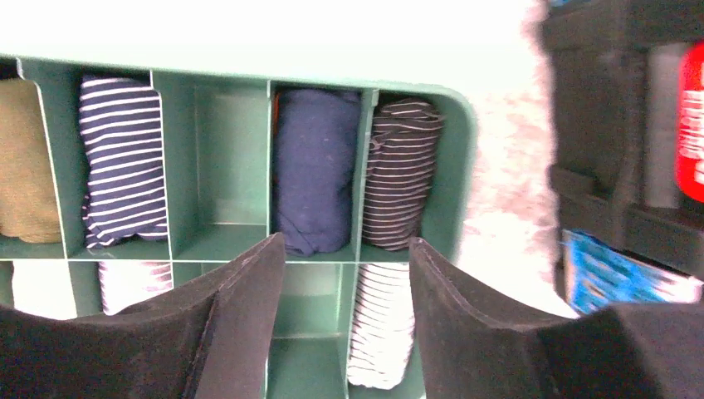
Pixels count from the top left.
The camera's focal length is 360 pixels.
fingertips—the navy-and-white striped roll at (x=124, y=170) distance?
About 15.4 centimeters
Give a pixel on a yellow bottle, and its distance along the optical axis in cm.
I can't tell, because I don't see any yellow bottle.
Give a pixel on the plain navy roll, and its distance along the optical axis in cm.
(x=314, y=174), 23.3 centimeters
